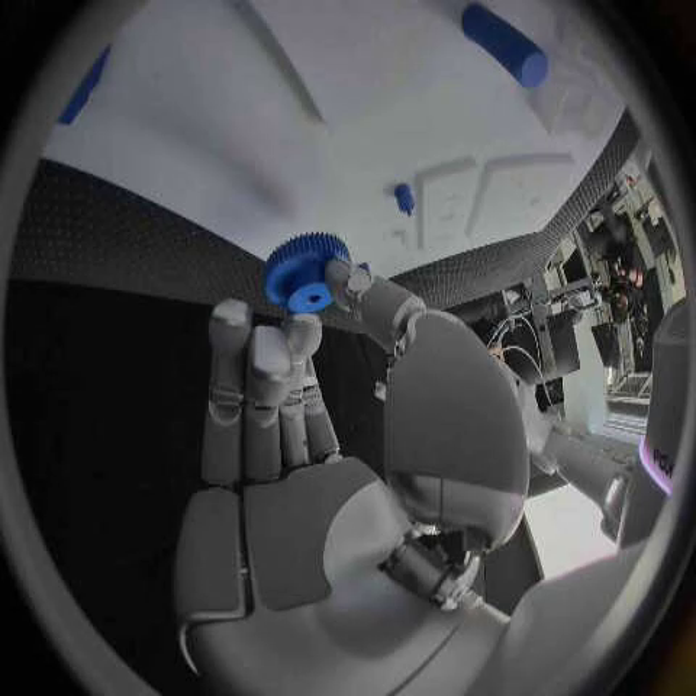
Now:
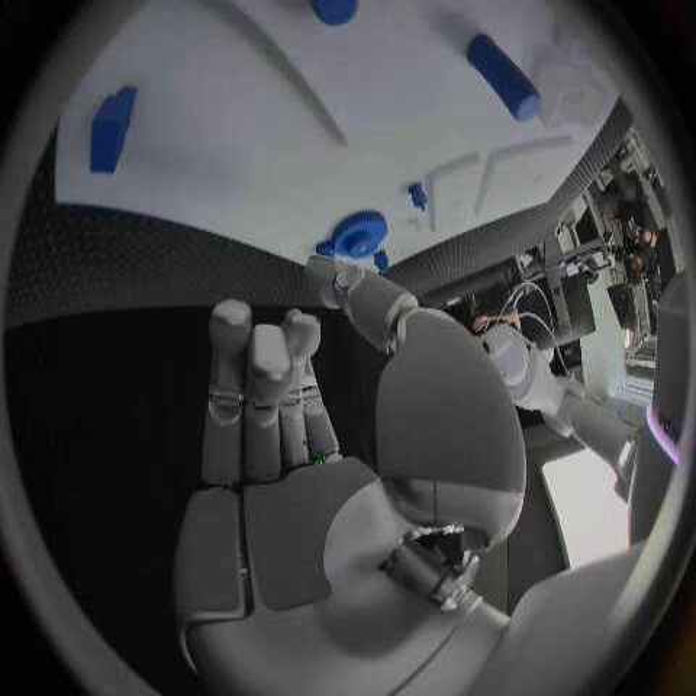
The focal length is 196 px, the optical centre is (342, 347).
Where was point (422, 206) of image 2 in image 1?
[409, 213]
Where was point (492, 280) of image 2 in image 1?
[477, 314]
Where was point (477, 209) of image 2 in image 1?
[468, 229]
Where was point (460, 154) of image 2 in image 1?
[453, 158]
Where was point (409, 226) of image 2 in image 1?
[394, 239]
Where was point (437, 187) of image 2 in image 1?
[426, 194]
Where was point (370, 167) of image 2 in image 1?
[351, 157]
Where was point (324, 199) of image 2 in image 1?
[297, 189]
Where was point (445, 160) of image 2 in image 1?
[437, 162]
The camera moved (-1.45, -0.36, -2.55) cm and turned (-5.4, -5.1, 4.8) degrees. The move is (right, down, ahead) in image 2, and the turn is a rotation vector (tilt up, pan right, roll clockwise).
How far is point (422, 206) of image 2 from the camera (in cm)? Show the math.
Same point in image 1: (409, 213)
Lens distortion: too large to triangulate
Estimated depth ≈ 15.2 cm
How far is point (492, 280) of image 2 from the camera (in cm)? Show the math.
Same point in image 1: (477, 314)
Lens distortion: too large to triangulate
Estimated depth ≈ 118.0 cm
